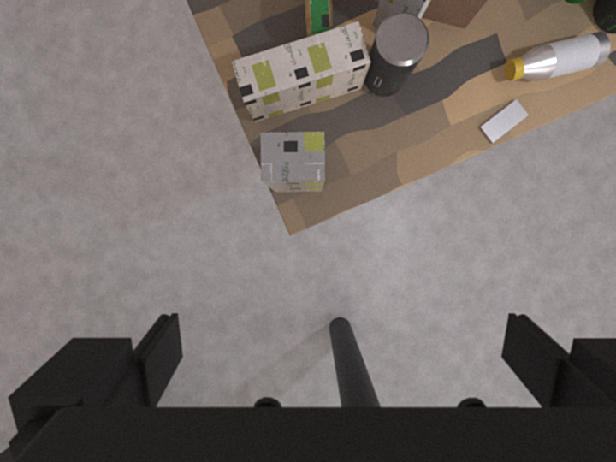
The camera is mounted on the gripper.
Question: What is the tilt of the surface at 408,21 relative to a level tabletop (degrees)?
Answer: 0°.

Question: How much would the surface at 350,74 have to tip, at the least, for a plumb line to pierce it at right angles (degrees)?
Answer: 90°.

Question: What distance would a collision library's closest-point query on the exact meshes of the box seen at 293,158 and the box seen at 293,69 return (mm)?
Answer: 63 millimeters.

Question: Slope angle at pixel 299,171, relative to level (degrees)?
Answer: 0°.

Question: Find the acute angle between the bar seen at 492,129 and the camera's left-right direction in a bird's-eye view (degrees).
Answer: 38°.

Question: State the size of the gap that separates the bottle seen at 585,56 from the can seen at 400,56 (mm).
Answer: 147 millimeters.

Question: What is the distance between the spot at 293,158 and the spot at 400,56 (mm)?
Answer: 193 millimeters.

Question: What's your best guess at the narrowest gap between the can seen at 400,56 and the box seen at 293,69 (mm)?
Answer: 7 millimeters.

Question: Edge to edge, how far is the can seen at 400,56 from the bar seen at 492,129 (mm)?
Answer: 136 millimeters.

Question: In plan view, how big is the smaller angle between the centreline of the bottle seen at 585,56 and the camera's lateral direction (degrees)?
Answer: 13°.

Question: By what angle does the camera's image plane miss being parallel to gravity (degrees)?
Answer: 88°.

